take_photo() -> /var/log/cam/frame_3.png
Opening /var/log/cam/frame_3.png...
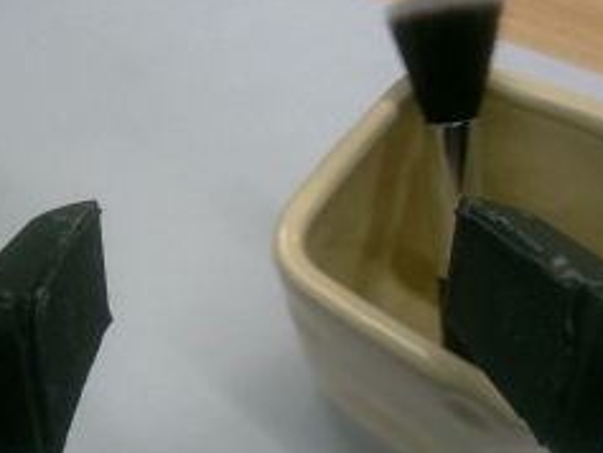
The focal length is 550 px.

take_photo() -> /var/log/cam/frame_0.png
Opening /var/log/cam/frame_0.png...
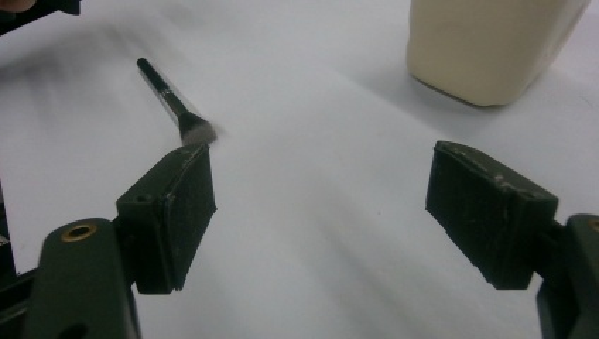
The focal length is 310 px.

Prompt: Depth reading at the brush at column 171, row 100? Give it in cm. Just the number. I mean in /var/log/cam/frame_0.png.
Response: 25.1

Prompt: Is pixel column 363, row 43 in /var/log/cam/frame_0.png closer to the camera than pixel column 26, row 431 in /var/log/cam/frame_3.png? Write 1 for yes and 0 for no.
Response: 0

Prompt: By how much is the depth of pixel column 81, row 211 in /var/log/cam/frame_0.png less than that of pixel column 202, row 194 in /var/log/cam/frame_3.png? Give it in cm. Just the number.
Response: 6.9

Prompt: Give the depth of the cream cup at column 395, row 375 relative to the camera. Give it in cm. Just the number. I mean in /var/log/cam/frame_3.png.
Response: 13.0

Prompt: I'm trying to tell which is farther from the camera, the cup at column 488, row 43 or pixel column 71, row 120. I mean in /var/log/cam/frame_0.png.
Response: pixel column 71, row 120

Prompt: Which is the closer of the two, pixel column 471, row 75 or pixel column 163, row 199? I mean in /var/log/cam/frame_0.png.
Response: pixel column 163, row 199

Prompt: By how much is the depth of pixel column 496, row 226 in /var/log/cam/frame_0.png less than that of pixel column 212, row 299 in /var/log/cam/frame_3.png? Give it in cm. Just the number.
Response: 17.3

